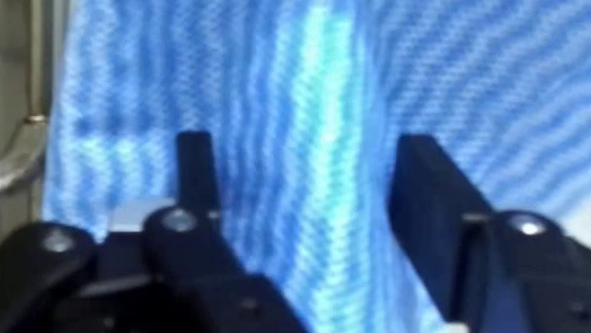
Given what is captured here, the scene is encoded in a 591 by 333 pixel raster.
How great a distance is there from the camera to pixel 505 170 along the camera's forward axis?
0.181 meters

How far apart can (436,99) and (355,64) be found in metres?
0.024

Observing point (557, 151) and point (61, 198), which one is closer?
point (61, 198)

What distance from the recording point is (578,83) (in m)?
0.173

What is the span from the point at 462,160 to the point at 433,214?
0.095 ft

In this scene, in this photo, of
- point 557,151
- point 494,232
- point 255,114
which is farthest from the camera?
point 557,151

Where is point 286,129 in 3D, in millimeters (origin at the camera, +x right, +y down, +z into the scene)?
(-2, -7, 154)

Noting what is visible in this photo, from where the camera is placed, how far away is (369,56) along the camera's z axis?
0.527 ft

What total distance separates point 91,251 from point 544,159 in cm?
10.5

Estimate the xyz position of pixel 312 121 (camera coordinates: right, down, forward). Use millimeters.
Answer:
(3, -9, 153)

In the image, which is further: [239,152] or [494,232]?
[239,152]

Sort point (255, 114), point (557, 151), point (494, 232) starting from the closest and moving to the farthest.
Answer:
point (494, 232), point (255, 114), point (557, 151)

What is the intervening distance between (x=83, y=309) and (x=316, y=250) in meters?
0.054

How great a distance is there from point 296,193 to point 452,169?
29 millimetres

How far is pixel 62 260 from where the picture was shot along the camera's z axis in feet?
0.366

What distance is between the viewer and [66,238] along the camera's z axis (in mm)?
114

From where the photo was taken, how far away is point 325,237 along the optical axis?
15.5 centimetres

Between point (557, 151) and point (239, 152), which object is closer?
point (239, 152)

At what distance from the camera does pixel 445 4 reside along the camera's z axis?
0.164 meters

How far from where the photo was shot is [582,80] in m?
0.172

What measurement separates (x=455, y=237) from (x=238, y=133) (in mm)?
43

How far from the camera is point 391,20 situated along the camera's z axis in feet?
0.537

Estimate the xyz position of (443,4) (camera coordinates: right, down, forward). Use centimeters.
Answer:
(2.9, -3.2, 16.4)
